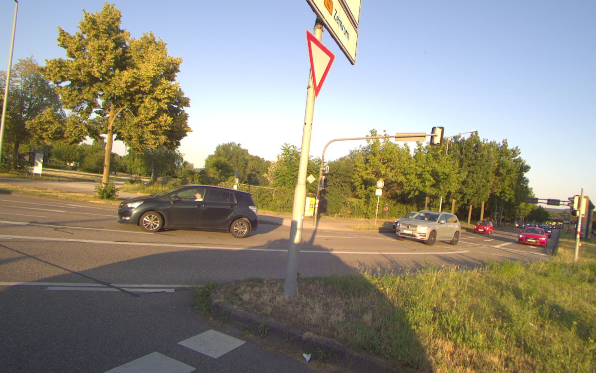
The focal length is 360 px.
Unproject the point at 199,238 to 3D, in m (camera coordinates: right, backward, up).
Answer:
(-3.00, -10.94, -1.53)

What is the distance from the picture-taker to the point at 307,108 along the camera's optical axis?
484cm

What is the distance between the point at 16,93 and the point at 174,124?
16213 millimetres

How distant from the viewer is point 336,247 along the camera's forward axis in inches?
503

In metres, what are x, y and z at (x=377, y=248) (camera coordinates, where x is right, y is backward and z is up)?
(3.15, -13.88, -2.37)

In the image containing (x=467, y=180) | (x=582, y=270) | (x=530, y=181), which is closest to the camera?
(x=582, y=270)

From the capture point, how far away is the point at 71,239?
824 cm

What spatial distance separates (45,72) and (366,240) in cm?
1899

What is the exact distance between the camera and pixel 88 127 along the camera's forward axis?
67.8 ft

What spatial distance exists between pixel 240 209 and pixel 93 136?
14199mm

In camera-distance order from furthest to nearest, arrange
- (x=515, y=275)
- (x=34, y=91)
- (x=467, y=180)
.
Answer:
(x=467, y=180), (x=34, y=91), (x=515, y=275)

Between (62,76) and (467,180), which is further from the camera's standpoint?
(467,180)

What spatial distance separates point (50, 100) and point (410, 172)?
99.6ft

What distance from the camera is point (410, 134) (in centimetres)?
1934

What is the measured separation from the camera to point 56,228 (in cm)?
963

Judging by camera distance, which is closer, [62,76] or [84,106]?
[62,76]

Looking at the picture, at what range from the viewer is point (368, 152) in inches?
1479

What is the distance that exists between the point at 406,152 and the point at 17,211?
28.9 m

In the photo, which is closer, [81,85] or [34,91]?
[81,85]

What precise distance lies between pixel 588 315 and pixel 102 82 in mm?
22354

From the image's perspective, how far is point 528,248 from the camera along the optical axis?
23.5 meters

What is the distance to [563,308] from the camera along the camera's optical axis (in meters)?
5.56

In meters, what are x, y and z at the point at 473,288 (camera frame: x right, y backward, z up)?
(3.22, -6.34, -1.80)
